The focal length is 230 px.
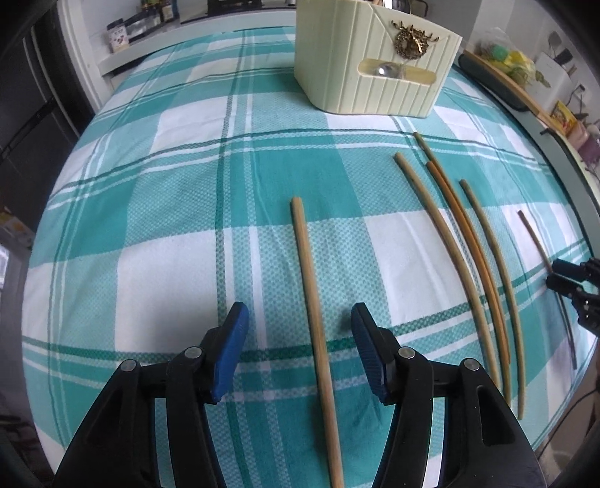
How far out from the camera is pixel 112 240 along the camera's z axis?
13.5cm

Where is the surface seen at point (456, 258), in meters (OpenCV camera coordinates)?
(0.112, 0.007, 0.136)

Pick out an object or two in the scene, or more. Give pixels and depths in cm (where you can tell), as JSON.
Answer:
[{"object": "pale wooden chopstick", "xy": [313, 300], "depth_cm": 12.5}, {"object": "teal-and-white checked tablecloth", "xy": [149, 210], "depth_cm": 14.7}, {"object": "darker chopstick", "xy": [540, 255]}]

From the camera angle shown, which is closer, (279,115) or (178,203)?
(178,203)

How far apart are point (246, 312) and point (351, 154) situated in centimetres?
14.5

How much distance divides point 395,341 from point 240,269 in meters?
0.091

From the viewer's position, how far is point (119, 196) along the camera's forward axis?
15.2cm

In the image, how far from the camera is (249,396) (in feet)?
0.334

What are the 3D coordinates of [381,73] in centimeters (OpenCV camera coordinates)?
(7.8, -16.4, 16.1)

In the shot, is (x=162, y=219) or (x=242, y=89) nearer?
(x=162, y=219)

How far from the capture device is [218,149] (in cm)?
17.3

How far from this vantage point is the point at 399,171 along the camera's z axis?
17.0 centimetres

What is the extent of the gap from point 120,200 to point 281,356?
0.174 m

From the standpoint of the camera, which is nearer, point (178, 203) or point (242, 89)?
point (178, 203)

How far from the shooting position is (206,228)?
14.1cm

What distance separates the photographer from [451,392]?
60 millimetres

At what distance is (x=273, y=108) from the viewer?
0.201 meters

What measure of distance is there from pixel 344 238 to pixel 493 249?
136 millimetres
